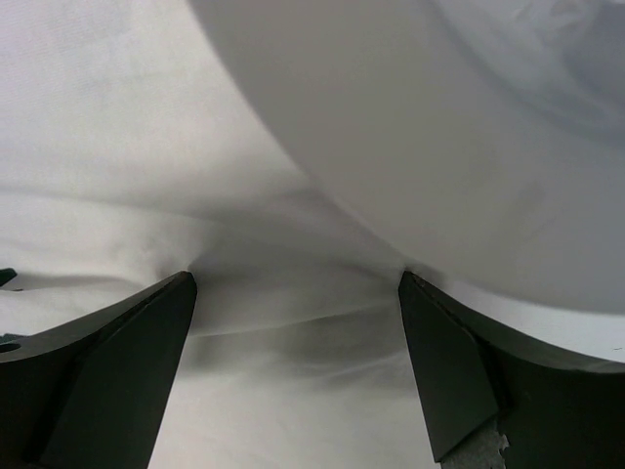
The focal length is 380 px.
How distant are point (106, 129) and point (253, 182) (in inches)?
2.03

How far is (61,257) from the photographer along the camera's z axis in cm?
14.7

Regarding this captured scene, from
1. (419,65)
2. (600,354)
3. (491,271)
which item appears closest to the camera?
(419,65)

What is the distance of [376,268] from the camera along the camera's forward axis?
14.1cm

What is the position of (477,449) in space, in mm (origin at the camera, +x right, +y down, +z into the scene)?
(36, 45, 82)

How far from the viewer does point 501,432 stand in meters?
0.072

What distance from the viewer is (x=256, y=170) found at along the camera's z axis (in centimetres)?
12.8

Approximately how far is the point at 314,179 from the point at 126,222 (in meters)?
0.072

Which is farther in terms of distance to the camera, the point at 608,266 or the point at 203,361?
the point at 203,361

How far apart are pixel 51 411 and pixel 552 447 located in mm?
87

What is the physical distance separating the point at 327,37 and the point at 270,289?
89 mm

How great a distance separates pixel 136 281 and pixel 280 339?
63 millimetres

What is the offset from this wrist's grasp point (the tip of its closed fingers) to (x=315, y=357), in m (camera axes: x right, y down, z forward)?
(0.008, 0.034, 0.017)

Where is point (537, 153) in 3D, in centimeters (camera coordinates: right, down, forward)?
(7.3, -2.8, 12.4)

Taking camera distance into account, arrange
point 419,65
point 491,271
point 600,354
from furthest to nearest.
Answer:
point 600,354, point 491,271, point 419,65

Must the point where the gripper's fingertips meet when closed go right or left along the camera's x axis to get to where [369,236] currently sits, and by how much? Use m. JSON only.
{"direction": "right", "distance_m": 0.026}

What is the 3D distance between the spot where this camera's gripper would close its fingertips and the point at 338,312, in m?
0.021

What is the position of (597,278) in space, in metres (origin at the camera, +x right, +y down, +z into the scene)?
(0.108, 0.015, 0.143)

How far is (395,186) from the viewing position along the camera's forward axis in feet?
0.420

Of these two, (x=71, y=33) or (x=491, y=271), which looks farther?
(x=491, y=271)

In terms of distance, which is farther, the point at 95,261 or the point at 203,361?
the point at 203,361

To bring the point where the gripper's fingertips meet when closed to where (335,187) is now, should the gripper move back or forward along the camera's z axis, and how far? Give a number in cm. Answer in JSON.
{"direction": "back", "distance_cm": 2.2}

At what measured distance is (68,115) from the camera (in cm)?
12.5

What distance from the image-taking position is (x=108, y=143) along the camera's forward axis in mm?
128

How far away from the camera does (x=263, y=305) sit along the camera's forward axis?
0.496ft

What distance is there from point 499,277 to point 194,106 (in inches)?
4.84

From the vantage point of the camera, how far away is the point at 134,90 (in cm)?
12.1
